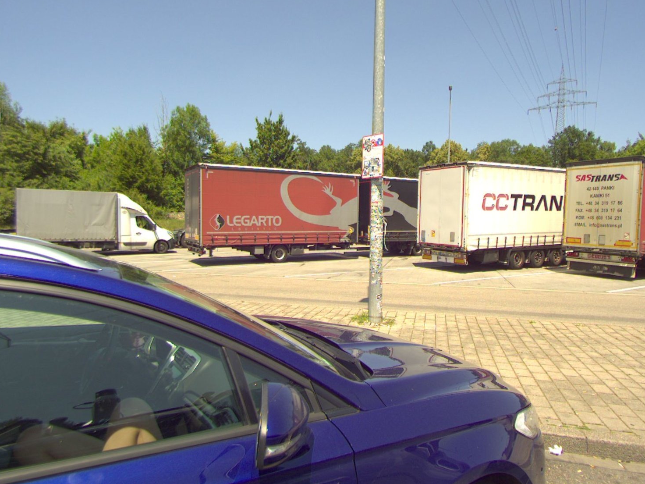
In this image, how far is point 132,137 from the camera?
37550 mm

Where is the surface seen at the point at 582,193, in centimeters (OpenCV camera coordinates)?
(945, -169, 1576)

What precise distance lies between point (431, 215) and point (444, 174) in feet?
5.41

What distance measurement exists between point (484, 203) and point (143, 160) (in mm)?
30361

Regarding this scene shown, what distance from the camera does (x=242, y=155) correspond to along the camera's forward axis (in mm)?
45117

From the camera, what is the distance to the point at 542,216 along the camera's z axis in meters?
18.3

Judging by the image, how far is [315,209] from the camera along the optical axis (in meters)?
19.9

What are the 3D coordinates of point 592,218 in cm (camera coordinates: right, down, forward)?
(965, -79, 1549)

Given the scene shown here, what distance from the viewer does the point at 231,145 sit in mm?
43126

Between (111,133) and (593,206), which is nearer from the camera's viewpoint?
(593,206)

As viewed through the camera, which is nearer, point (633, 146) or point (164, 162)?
point (633, 146)

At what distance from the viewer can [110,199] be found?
2193 centimetres

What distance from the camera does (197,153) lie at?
40.3 metres

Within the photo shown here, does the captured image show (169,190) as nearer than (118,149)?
No

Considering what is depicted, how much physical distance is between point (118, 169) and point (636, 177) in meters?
35.6

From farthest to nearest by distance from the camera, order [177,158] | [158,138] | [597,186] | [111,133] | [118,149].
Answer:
[158,138], [111,133], [177,158], [118,149], [597,186]

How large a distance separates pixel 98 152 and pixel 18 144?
8195 millimetres

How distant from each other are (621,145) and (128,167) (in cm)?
4361

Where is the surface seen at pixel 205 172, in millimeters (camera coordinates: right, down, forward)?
(-4672, -2654, 17142)

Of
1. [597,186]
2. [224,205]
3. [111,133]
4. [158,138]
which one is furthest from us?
[158,138]

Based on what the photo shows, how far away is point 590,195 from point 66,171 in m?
39.9

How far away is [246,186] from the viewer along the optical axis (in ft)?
59.7

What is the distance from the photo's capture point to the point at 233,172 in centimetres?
1787
